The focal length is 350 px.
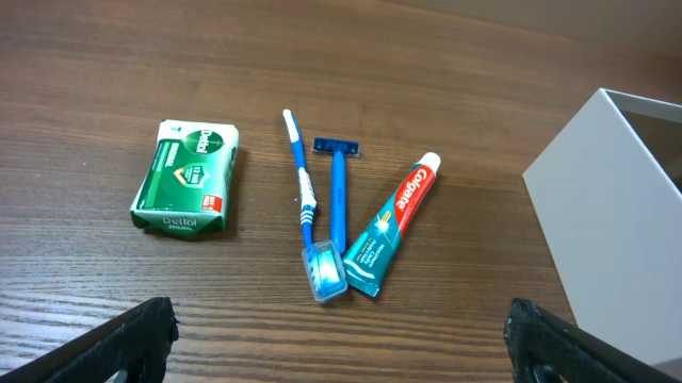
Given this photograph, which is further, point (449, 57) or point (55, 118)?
point (449, 57)

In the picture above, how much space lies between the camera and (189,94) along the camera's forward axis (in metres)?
0.322

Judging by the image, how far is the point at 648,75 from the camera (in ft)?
1.836

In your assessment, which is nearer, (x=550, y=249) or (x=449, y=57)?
(x=550, y=249)

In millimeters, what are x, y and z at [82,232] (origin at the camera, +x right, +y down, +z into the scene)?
(-167, 26, 220)

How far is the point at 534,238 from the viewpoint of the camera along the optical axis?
0.954 ft

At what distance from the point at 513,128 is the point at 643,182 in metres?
0.188

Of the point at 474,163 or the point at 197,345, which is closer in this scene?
the point at 197,345

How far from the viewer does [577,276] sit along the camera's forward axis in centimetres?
25.3

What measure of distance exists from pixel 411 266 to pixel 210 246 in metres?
0.141

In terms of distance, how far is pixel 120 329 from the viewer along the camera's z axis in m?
0.074

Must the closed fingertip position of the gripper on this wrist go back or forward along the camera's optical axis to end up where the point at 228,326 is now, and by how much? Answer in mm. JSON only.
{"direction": "forward", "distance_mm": 107}

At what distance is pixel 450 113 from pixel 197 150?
26.9 cm

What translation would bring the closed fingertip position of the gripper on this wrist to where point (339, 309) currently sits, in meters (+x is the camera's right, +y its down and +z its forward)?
(-0.001, 0.041, 0.126)

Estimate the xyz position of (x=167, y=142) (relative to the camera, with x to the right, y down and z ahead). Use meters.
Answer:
(-0.124, -0.036, 0.243)

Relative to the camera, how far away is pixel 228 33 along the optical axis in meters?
0.399

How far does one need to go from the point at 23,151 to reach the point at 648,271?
0.421 m

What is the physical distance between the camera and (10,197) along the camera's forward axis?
226mm

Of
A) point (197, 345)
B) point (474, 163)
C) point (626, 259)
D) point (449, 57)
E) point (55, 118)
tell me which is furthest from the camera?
point (449, 57)

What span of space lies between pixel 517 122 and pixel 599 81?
231mm

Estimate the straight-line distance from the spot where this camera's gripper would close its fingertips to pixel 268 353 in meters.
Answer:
0.125

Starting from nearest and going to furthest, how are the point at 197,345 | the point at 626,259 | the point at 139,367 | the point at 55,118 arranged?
1. the point at 139,367
2. the point at 197,345
3. the point at 626,259
4. the point at 55,118

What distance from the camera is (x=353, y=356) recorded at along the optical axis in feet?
0.673

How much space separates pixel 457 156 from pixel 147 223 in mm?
271

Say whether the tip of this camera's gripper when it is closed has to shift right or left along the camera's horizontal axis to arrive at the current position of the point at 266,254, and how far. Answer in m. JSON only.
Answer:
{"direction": "left", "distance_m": 0.051}

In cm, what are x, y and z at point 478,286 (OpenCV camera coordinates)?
(9.9, 6.9, 25.1)

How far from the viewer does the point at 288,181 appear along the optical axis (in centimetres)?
27.8
